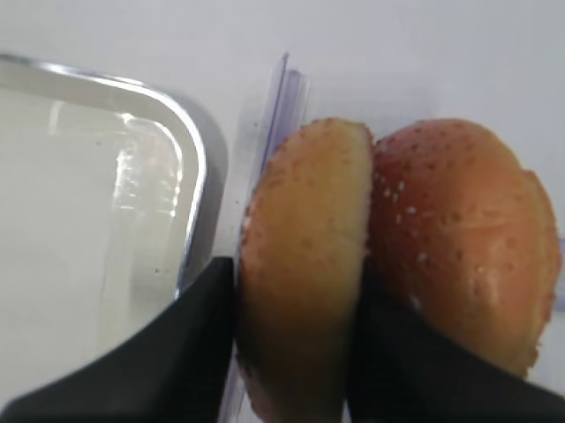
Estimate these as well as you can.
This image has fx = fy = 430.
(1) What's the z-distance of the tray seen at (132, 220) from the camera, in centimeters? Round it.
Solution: Roughly 18 centimeters
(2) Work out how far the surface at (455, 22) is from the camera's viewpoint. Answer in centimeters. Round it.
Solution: Roughly 19 centimeters
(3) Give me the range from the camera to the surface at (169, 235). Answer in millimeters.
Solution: Roughly 177 millimeters
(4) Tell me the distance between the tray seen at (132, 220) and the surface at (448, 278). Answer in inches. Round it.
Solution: Roughly 5 inches
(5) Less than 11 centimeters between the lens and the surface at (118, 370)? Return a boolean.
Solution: True
